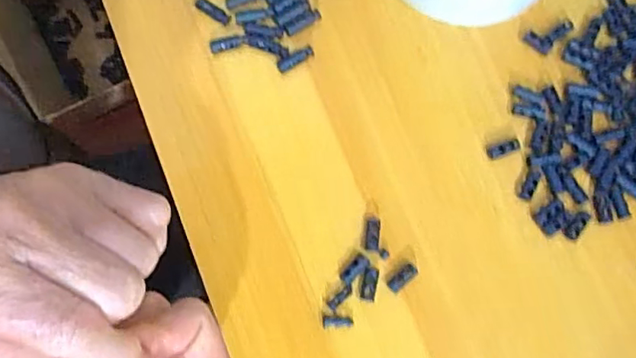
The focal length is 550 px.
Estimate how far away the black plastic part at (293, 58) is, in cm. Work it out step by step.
Opposite edges: (278, 69), (312, 48)
True size ≈ 2.4 cm
Apparent size = √((312 − 278)² + (69 − 48)²) = 40 px
Distance from the camera = focal length × true size / apparent size = 550 × 2.4 / 40 = 33.0 cm
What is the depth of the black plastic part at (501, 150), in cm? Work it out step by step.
Opposite edges: (486, 154), (519, 142)
True size ≈ 2.0 cm
Apparent size = √((519 − 486)² + (154 − 142)²) = 35 px
Distance from the camera = focal length × true size / apparent size = 550 × 2.0 / 35 = 31.4 cm
